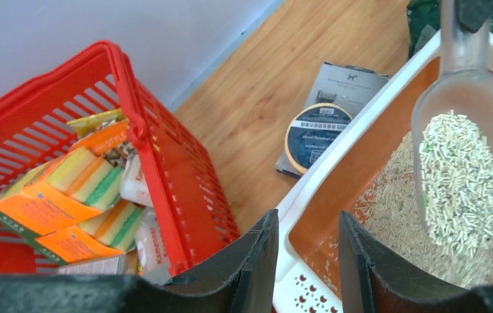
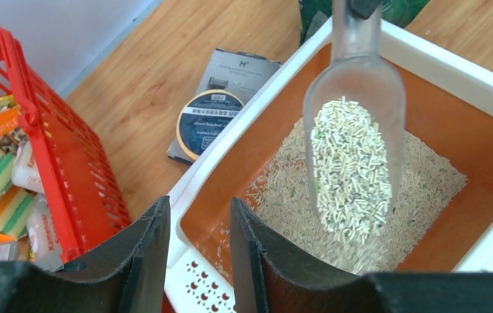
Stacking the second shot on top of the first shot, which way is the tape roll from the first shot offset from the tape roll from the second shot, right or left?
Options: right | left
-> right
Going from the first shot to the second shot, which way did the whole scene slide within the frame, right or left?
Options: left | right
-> left
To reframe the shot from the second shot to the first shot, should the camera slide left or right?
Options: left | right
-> left
